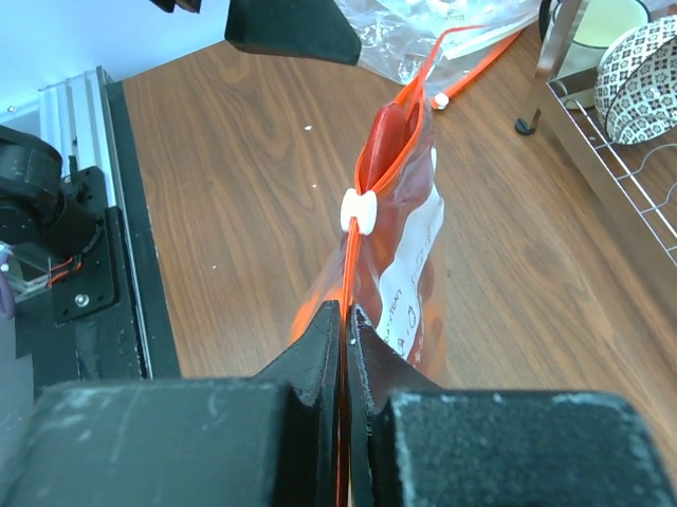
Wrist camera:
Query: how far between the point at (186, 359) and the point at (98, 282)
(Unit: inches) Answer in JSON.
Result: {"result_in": 5.4}
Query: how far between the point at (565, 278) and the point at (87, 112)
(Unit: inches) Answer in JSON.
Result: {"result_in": 25.3}
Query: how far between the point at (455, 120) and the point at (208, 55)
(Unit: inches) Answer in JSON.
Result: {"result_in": 14.6}
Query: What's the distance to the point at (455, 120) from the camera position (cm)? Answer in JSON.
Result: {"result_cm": 48.6}
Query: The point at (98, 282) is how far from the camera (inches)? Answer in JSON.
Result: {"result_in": 17.6}
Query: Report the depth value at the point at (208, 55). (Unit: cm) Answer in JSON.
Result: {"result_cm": 59.9}
